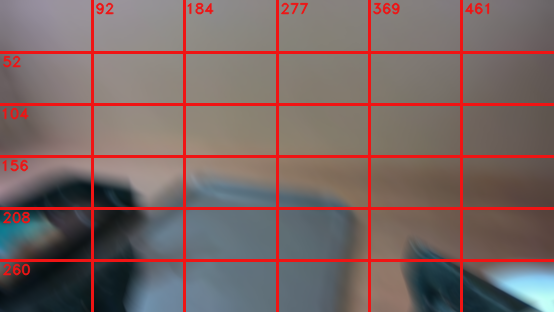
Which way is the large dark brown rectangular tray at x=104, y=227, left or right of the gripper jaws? left
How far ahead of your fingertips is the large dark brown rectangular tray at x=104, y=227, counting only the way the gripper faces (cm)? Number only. 24.0
